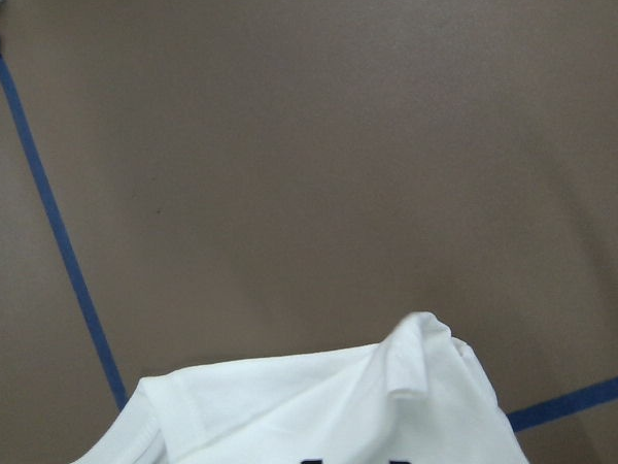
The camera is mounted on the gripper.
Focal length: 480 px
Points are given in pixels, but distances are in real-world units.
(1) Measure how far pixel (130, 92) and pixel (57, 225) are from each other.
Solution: About 10.2 centimetres apart.
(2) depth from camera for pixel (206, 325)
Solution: It's roughly 28.9 centimetres from the lens.
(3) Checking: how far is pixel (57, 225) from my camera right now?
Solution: Close to 32.1 centimetres.
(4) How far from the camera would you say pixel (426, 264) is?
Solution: I'd say 25.3 centimetres.
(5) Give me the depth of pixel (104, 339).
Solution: Around 30.9 centimetres.
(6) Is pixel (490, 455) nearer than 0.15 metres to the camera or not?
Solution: No
